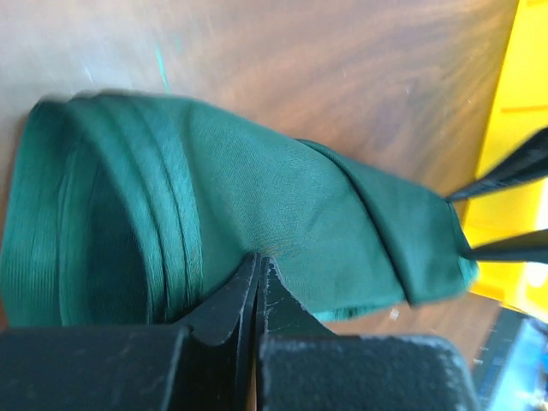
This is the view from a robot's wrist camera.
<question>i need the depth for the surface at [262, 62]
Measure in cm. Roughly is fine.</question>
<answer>15 centimetres</answer>
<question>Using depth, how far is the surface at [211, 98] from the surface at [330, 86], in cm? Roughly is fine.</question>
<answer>7 centimetres</answer>
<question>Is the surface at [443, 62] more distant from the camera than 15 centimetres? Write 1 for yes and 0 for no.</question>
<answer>1</answer>
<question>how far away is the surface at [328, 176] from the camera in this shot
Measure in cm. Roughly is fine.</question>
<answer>17 centimetres</answer>
